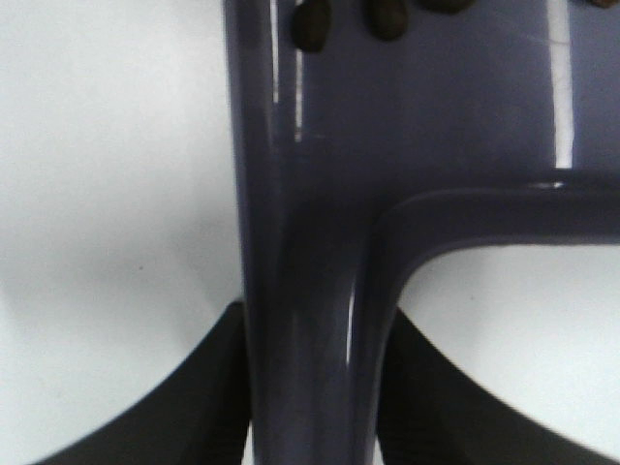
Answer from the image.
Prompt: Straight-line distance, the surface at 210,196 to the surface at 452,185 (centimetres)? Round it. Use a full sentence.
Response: Measured point to point, the surface at 210,196 and the surface at 452,185 are 6 cm apart.

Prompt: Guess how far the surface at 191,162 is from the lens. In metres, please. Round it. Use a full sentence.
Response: Seen from the camera, the surface at 191,162 lies at a depth of 0.11 m.

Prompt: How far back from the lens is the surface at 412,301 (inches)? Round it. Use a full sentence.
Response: The z-distance from the camera to the surface at 412,301 is 5 in.

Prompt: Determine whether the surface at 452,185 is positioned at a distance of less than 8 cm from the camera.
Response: No.

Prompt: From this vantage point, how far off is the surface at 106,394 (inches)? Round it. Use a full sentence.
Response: The surface at 106,394 has a depth from the camera of 6 in.

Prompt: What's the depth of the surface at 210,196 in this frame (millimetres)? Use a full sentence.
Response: The camera is separated from the surface at 210,196 by 115 mm.

